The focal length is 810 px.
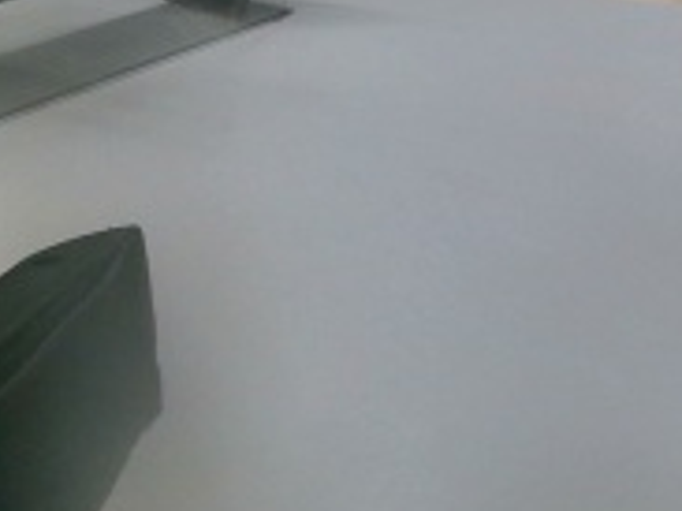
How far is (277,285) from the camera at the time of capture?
259 millimetres

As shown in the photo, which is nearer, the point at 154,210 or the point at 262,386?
the point at 262,386

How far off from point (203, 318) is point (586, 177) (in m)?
0.141

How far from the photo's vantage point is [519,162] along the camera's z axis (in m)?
0.301

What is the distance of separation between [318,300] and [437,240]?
0.148 ft

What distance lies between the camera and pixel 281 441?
20.2 cm

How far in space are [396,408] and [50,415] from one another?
139 mm

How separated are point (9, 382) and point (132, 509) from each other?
136mm

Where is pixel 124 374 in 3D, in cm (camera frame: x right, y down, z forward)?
(-2.1, 1.2, 8.7)

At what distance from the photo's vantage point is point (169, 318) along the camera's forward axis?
0.253 metres

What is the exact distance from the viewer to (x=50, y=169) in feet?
1.160

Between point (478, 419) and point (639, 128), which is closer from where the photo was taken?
point (478, 419)

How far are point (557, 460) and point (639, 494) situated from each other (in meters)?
0.020

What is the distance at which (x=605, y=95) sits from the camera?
0.342m

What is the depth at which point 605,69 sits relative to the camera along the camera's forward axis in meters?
0.366

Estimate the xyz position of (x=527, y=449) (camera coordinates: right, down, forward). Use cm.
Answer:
(4.3, 4.5, 18.6)

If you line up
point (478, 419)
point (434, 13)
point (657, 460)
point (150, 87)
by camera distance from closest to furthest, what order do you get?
point (657, 460) → point (478, 419) → point (150, 87) → point (434, 13)

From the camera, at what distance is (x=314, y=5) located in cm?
51.0

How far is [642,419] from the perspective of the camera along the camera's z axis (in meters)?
0.186

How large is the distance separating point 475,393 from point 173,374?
0.083 metres

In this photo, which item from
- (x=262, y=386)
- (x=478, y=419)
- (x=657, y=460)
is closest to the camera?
(x=657, y=460)

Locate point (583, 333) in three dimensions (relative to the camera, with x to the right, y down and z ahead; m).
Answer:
(0.066, 0.021, 0.215)

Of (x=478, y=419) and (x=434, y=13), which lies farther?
(x=434, y=13)
